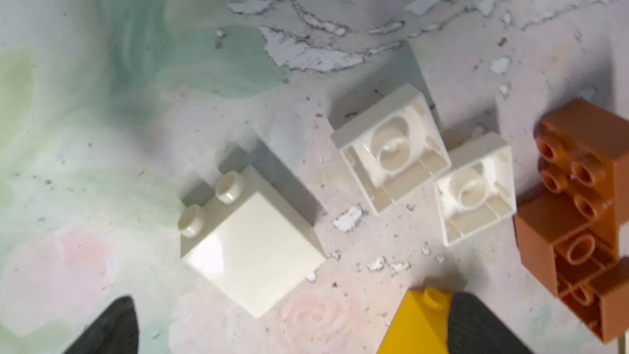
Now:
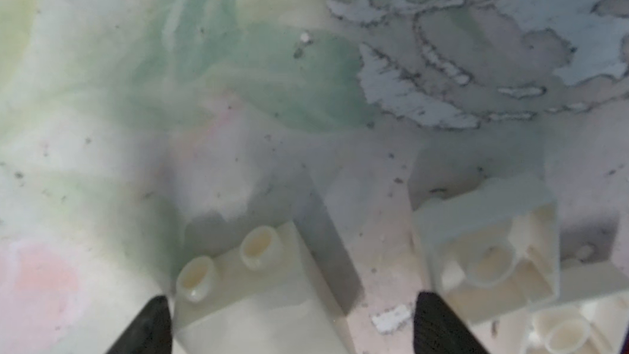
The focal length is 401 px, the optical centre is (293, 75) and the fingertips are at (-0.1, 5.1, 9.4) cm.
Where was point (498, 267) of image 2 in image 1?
[402, 158]
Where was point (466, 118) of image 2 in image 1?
[353, 57]
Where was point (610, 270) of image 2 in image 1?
[493, 138]
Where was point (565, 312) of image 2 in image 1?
[465, 177]
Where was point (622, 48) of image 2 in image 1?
out of view
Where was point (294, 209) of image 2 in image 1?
[249, 155]
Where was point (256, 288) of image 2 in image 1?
[231, 213]
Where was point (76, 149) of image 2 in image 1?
[83, 153]
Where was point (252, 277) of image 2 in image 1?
[227, 209]
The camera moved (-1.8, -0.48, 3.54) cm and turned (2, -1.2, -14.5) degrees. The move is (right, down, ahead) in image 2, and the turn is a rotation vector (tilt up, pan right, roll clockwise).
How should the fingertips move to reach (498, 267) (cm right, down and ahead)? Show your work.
Same point in image 1: (402, 158)
Lens distortion: small
Without the rotation = (402, 158) rotated by (-2, 1.2, 14.5) degrees = (386, 199)
Disparity in x = 386 − 498 = -112 px
Pixels from centre = 386 − 293 = 93 px
Depth = (focal length × move right − pixels from centre × move ahead) / disparity = (401 × (-1.8) − 93 × 3.54) / (-112) = (-721.8 − 329.22) / (-112) = -1051.02 / (-112) = 9.4 cm
Right of the camera ≈ 4.8 cm
Down from the camera ≈ 4.2 cm
From the fingertips = (right, down, depth) − fingertips = (4.8, 4.2, 9.4) − (-0.1, 5.1, 9.4) = (4.9, -0.9, 0.0) cm
Would the fingertips close on that exact spot? maybe
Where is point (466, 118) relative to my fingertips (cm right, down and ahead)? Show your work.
Same point in image 1: (353, 57)
Lens distortion: small
Without the rotation = (353, 57) rotated by (-2, 1.2, 14.5) degrees = (362, 88)
Disparity in x = 362 − 466 = -104 px
Pixels from centre = 362 − 293 = 69 px
Depth = (focal length × move right − pixels from centre × move ahead) / disparity = (401 × (-1.8) − 69 × 3.54) / (-104) = (-721.8 − 244.26) / (-104) = -966.06 / (-104) = 9.3 cm
Right of the camera = (x − centre x) × depth / focal length = (466 − 293) × 9.3 / 401 = 4.0 cm
Down from the camera = (y − centre y) × depth / focal length = (118 − 75) × 9.3 / 401 = 1.0 cm
From the fingertips = (right, down, depth) − fingertips = (4.0, 1.0, 9.3) − (-0.1, 5.1, 9.4) = (4.1, -4.1, -0.1) cm
Would the fingertips close on that exact spot? no
